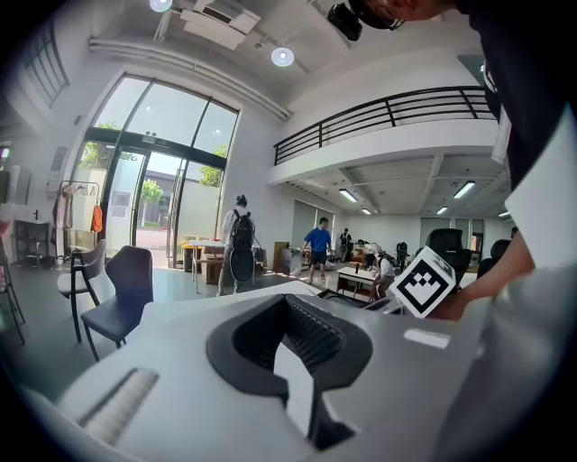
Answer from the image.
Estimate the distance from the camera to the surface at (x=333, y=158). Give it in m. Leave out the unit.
2.36
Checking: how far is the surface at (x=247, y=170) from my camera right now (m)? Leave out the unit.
3.34
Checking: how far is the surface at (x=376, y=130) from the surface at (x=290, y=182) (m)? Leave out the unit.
2.83
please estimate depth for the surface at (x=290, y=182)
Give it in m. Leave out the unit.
4.27
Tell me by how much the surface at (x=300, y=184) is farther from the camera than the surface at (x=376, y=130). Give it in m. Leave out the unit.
2.45
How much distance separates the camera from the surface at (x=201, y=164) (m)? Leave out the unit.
2.77
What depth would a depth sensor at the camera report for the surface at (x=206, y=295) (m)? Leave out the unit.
1.81
